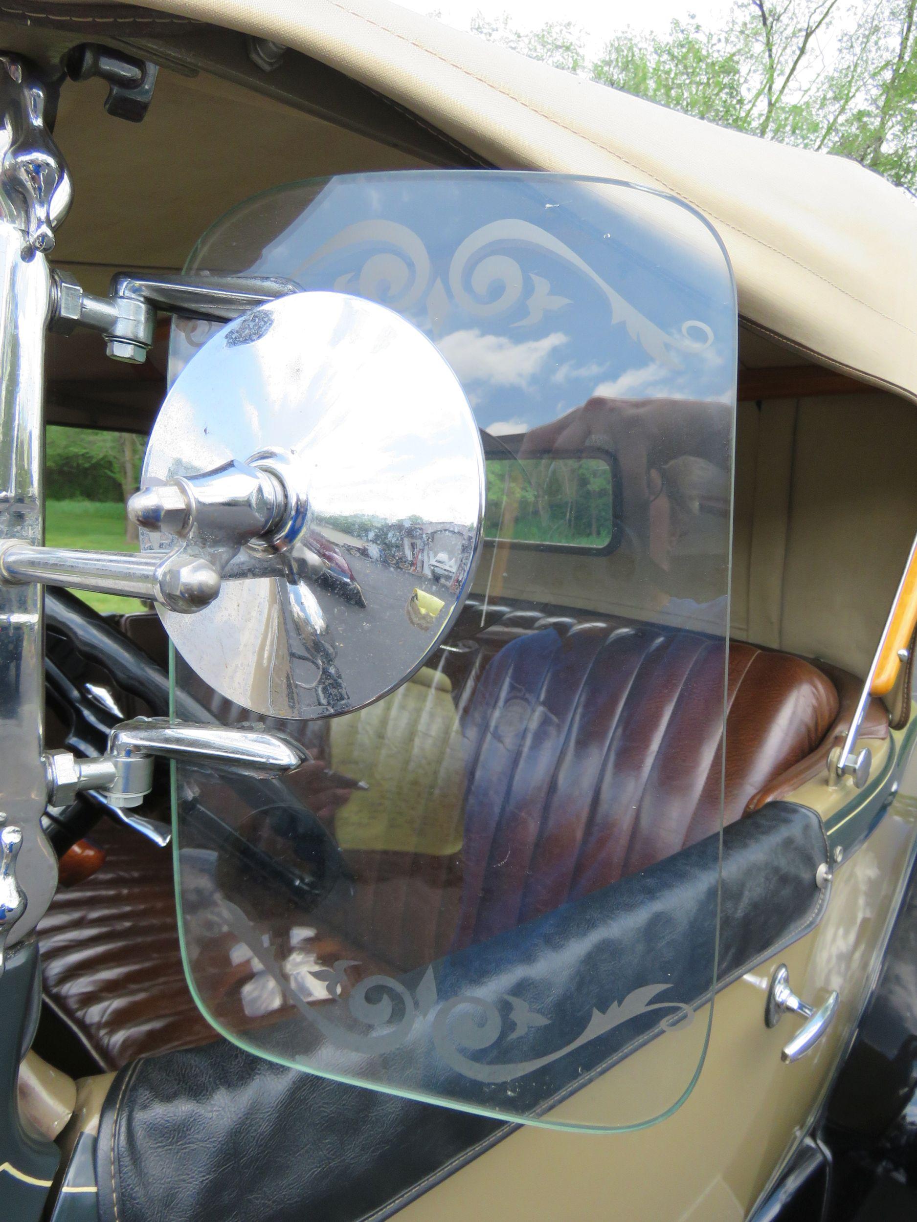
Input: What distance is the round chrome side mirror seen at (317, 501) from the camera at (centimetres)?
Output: Somewhere near 31.4 cm.
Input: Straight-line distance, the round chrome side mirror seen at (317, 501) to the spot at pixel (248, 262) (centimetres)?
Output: About 16.6 cm.
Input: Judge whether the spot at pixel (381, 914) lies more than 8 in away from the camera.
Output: yes
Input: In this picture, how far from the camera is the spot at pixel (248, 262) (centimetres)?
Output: 43.8 cm.
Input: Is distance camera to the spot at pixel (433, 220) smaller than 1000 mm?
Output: yes
